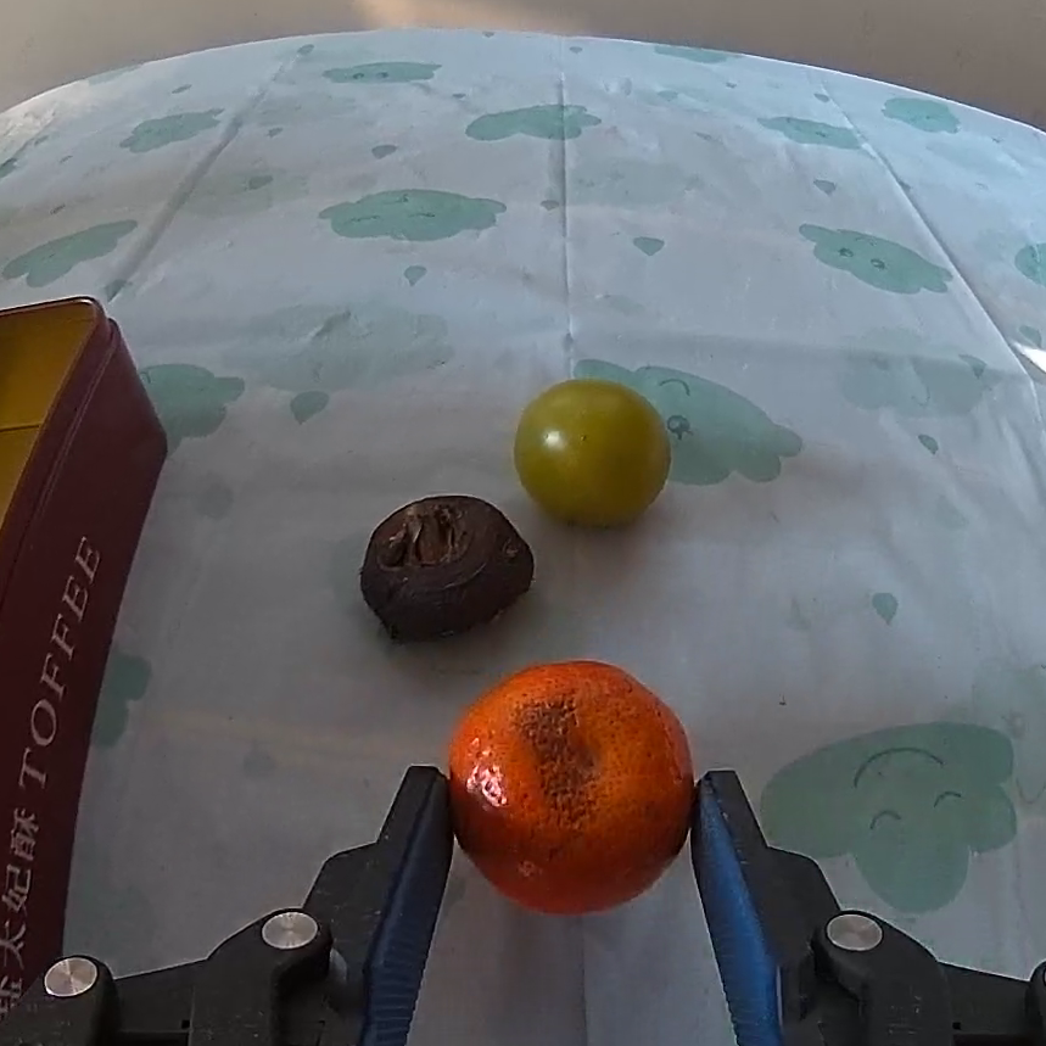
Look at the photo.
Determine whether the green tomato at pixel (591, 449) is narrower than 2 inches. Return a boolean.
True
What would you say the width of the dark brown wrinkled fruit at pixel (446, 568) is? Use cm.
Best guess: 3.6 centimetres.
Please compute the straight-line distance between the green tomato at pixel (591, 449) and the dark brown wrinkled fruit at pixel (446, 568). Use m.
roughly 0.041 metres
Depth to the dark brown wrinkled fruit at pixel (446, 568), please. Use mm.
156 millimetres from the camera.
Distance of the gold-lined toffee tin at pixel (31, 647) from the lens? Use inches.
I'd estimate 4.9 inches.
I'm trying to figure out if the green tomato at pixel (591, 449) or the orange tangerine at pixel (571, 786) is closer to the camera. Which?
Closer: the orange tangerine
